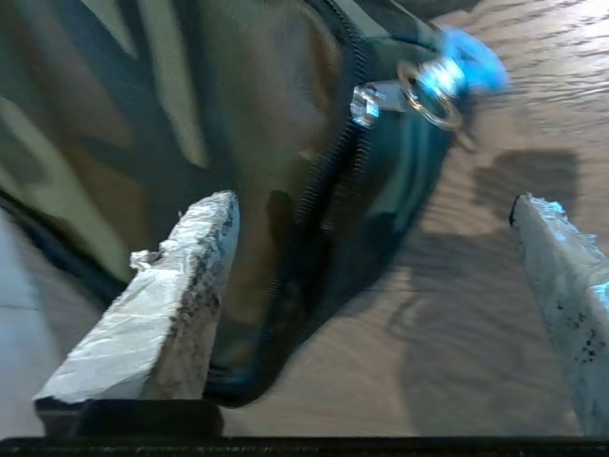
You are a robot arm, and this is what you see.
the point at column 494, row 404-the point at column 557, row 23 closer to camera: the point at column 557, row 23
estimated depth of the point at column 16, row 355: 76 centimetres
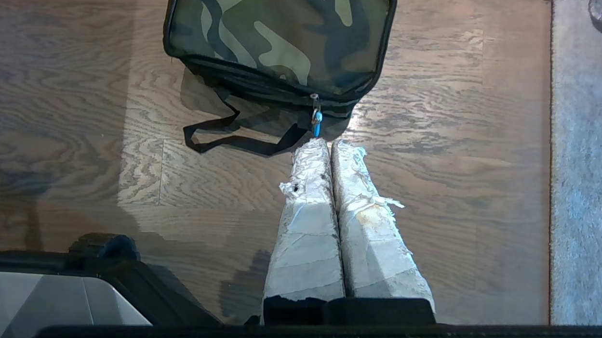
the point at column 52, row 294-the point at column 530, row 143 closer to camera: the point at column 52, row 294
estimated depth of the wood-grain plank floor near column 451, row 138: 60 centimetres
